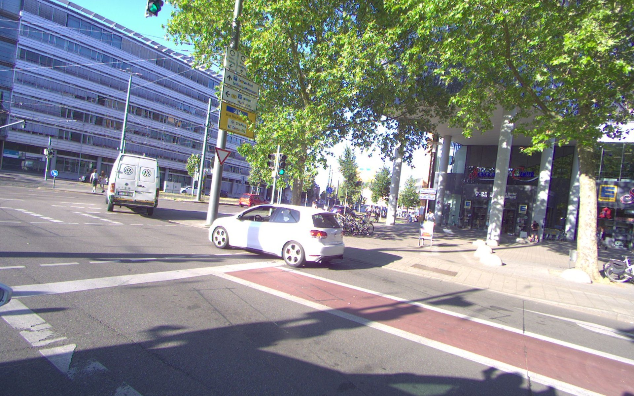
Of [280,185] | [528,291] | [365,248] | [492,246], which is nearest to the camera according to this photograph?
[528,291]

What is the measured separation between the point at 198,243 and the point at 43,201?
37.4 ft

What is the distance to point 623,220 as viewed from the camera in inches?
1197

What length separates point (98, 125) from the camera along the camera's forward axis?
53678 mm

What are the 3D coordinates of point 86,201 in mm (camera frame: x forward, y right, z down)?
(18702, -13334, -320)

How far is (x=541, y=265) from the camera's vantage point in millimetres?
14230

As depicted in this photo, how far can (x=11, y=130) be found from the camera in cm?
4582

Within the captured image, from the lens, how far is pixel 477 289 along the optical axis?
318 inches

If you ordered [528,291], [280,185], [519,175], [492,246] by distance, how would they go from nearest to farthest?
[528,291], [280,185], [492,246], [519,175]

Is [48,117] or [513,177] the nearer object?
[513,177]

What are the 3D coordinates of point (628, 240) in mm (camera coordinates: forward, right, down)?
(30136, 28672, 2979)

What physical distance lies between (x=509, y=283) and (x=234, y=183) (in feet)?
249

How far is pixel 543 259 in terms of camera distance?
56.6ft

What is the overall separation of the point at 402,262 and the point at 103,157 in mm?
59754

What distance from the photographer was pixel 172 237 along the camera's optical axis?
10215 millimetres

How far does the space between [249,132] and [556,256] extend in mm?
18632

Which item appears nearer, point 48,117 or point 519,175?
point 519,175

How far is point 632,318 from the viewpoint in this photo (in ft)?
22.0

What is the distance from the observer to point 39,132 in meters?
48.1

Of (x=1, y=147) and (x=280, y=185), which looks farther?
(x=1, y=147)

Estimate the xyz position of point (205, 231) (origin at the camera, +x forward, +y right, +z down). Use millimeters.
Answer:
(12812, -4440, 924)

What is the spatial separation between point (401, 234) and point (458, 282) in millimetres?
14175

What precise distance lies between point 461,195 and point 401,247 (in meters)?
27.3
